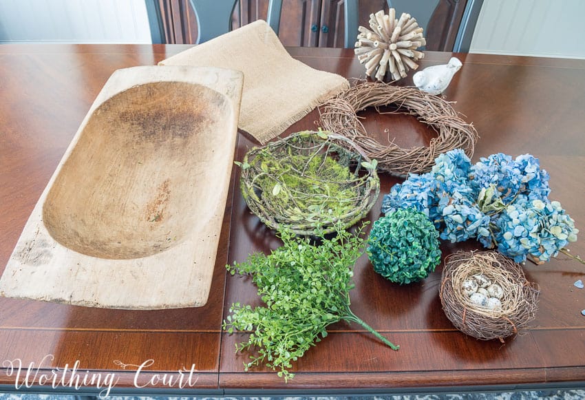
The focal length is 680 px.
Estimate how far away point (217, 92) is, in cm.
138.1
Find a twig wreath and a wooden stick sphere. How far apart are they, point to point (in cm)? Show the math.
Twig wreath: at (407, 104), depth ≈ 158.5 cm
Wooden stick sphere: at (389, 45), depth ≈ 159.7 cm
Difference across the image ≈ 14.4 cm
Depth difference = 159.7 − 158.5 = 1.2 cm
Straight-line distance = √(difference across the image² + depth difference²) = √(14.4² + 1.2²) = 14.4 cm
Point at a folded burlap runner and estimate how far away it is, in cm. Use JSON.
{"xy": [265, 78], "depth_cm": 164.4}
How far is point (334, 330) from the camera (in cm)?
115.9
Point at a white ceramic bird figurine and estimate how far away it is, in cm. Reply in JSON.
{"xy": [436, 76], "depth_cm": 159.8}
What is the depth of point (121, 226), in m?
1.264
